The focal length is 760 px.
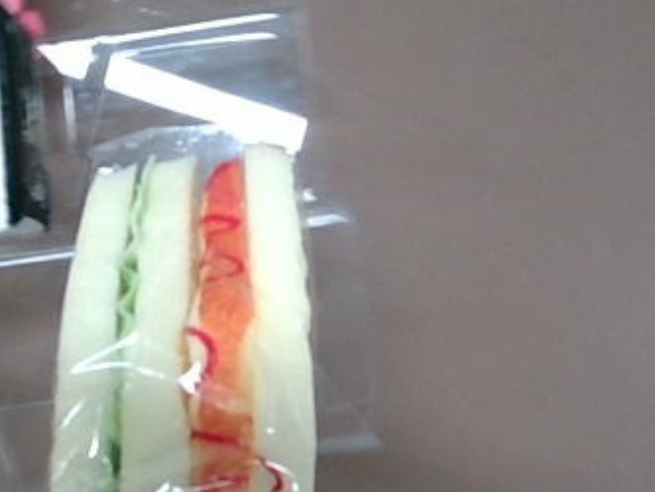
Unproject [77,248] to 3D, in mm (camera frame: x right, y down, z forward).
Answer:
(-52, 0, 155)

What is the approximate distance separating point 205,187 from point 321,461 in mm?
247

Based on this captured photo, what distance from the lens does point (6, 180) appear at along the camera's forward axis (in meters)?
0.230

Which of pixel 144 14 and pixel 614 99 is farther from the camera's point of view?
pixel 614 99

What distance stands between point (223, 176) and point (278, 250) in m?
0.027

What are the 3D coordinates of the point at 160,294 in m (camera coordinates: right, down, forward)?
(-0.033, 0.009, 0.145)

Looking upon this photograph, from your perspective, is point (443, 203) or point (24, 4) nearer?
point (24, 4)

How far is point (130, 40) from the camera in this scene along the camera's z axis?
1.227 feet

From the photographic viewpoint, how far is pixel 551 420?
404 millimetres

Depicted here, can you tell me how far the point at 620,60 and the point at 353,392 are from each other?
0.702ft

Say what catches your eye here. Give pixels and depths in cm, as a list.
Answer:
- sandwich (181,431): 12.9 cm

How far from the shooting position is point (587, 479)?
40.6cm

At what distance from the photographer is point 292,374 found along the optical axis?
140mm

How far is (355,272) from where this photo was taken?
38.9cm

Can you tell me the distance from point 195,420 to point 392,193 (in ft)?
0.900

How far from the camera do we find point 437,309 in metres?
0.395

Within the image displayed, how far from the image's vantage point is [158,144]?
375 millimetres
